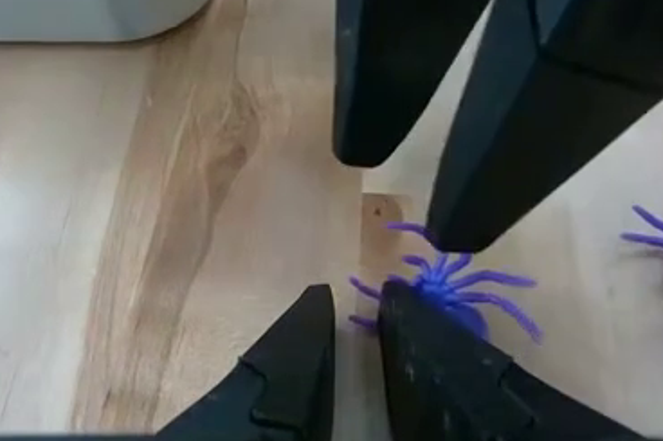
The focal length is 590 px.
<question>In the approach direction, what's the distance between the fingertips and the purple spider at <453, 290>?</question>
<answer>about 0.2 in</answer>
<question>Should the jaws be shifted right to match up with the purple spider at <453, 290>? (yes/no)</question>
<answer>yes</answer>
